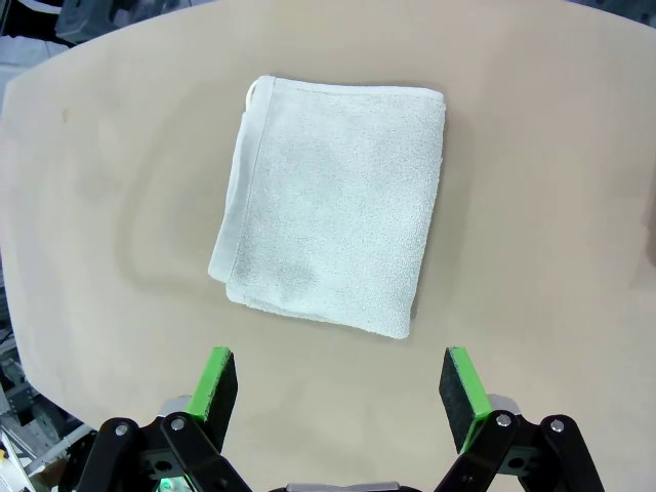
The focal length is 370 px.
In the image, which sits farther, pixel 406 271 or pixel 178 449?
pixel 406 271

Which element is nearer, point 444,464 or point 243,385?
point 444,464

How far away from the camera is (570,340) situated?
0.886 feet

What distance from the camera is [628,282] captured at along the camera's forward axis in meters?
0.245

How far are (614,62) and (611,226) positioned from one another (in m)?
0.141

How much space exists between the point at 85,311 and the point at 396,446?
43.4 centimetres

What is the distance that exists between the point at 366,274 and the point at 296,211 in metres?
0.080

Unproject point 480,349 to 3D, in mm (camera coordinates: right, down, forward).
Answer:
(130, 82, 296)

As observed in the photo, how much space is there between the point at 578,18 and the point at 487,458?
0.331 metres

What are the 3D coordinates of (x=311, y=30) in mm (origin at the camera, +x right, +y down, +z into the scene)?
(-16, -194, 283)

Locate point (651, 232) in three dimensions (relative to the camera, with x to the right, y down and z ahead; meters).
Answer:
(0.274, -0.019, 0.231)

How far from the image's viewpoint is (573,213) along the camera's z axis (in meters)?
0.252

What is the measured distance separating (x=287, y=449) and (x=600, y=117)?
1.474 feet

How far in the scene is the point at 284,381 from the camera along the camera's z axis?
14.12 inches

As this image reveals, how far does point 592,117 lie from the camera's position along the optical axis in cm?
23.1

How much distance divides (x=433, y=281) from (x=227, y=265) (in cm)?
19.1

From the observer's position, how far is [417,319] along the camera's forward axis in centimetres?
30.7

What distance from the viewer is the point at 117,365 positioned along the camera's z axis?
1.437 feet

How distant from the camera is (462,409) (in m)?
0.104

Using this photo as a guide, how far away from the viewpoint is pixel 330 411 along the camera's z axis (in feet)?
1.151

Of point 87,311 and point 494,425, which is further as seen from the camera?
point 87,311

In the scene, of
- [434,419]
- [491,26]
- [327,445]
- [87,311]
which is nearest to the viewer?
[491,26]

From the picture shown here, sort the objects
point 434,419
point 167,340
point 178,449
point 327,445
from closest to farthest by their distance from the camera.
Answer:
point 178,449 < point 434,419 < point 327,445 < point 167,340
